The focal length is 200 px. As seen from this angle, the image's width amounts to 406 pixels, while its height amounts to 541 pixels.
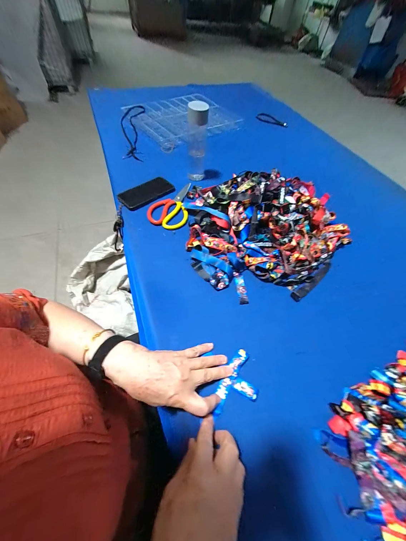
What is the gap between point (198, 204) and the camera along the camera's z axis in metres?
0.575

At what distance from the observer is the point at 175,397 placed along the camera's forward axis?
0.968ft

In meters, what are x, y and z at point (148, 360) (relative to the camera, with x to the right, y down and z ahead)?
(-0.084, 0.138, 0.309)

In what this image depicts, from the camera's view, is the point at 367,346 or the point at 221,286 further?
the point at 367,346

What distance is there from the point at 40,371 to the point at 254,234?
0.490 m

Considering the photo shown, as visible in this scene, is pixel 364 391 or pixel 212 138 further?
pixel 212 138

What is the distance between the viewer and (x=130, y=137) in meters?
0.870

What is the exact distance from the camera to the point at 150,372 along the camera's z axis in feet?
0.983

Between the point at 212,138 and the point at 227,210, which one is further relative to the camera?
the point at 212,138

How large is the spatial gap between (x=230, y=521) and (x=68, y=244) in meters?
1.714

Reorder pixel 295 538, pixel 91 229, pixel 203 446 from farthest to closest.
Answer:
pixel 91 229, pixel 295 538, pixel 203 446

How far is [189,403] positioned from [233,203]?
1.539 ft

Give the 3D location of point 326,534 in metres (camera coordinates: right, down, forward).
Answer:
(0.177, 0.377, 0.288)

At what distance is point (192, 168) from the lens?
3.217 feet

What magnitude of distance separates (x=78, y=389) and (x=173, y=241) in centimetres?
37.2

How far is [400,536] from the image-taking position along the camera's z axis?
10.31 inches

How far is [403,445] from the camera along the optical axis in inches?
12.10

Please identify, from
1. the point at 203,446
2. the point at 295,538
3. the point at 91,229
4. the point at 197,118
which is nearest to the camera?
the point at 203,446

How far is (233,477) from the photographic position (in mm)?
244

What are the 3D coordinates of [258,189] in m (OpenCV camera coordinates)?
(0.147, -0.215, 0.535)

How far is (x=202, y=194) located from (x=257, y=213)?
192mm

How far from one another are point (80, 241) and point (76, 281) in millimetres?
743

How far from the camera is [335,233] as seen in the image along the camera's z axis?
0.536 m
